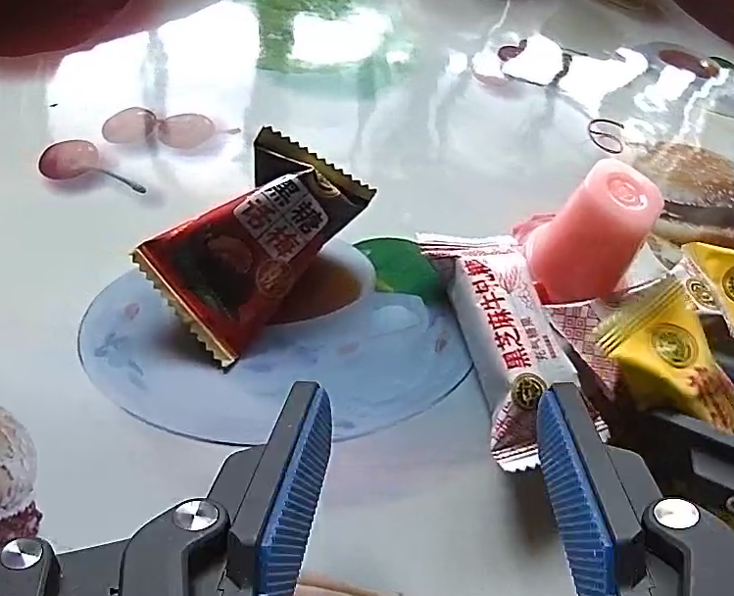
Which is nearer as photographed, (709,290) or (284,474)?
(284,474)

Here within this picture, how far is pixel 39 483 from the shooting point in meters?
0.127

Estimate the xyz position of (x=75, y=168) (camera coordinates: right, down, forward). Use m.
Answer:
(-0.096, -0.040, 0.178)

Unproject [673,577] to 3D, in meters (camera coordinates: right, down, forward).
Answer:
(0.040, 0.039, 0.068)

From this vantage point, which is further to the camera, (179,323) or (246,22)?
(246,22)

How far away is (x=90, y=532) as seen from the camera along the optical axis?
0.407 ft

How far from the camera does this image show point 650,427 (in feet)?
0.469

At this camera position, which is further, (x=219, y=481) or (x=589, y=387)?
(x=589, y=387)

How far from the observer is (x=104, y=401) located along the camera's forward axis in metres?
0.142

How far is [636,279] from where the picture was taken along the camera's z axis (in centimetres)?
19.8

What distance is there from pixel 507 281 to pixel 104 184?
12.7cm

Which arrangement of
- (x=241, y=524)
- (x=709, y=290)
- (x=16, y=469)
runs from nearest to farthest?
1. (x=241, y=524)
2. (x=16, y=469)
3. (x=709, y=290)

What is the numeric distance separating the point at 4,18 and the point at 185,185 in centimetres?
13.8

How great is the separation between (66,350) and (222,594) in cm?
9.8

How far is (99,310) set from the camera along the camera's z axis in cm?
15.4

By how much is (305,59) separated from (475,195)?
0.295ft

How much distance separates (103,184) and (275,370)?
0.273 feet

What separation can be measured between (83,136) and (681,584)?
0.670 ft

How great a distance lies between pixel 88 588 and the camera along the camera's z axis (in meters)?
0.073

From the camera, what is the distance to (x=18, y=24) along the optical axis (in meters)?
0.209

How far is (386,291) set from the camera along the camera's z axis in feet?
0.575

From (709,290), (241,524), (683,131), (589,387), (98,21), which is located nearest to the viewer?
(241,524)

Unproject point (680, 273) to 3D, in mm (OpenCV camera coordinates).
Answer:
(106, -7, 185)
